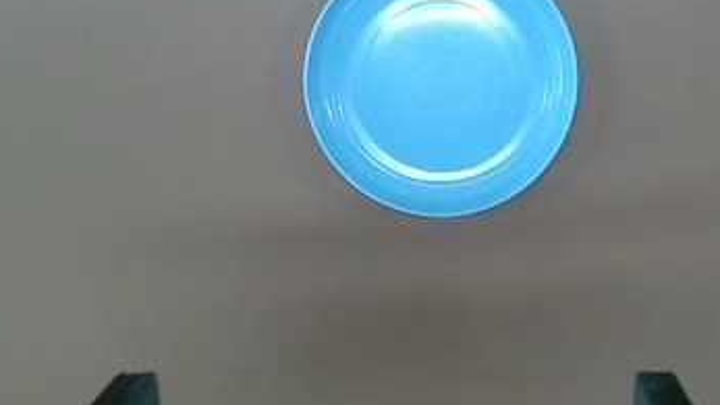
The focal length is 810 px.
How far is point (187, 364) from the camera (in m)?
0.614
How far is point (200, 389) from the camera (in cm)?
61.5
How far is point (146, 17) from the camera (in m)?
0.598
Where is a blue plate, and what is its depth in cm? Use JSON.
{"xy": [440, 61], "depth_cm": 59.5}
